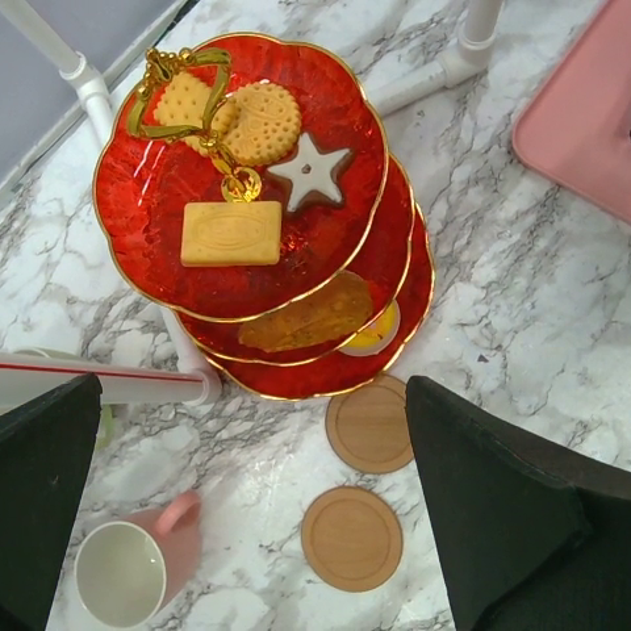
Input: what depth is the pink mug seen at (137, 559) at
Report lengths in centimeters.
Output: 48.2
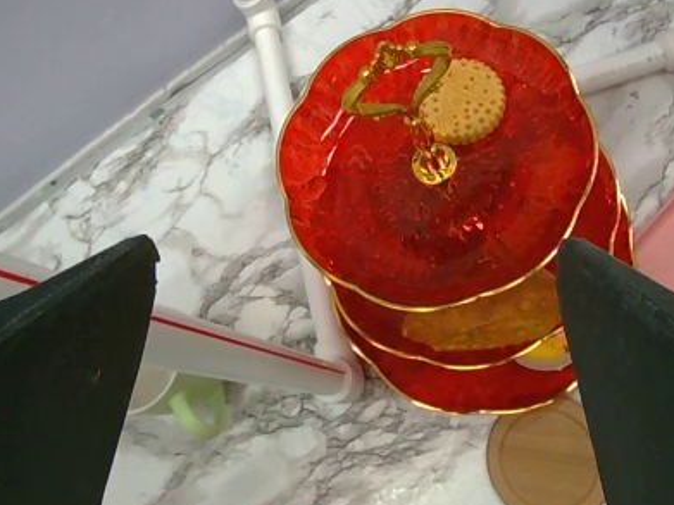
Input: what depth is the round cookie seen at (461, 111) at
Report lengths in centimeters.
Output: 35.3
